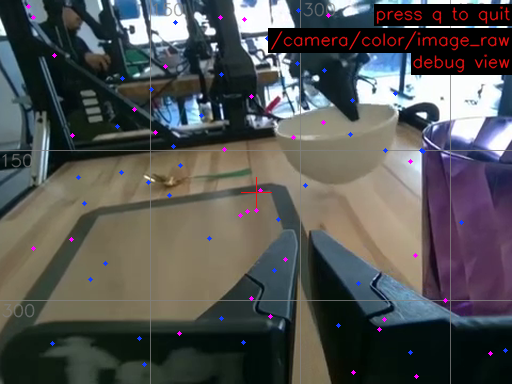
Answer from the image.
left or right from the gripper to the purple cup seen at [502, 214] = right
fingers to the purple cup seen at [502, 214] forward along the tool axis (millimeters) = 61
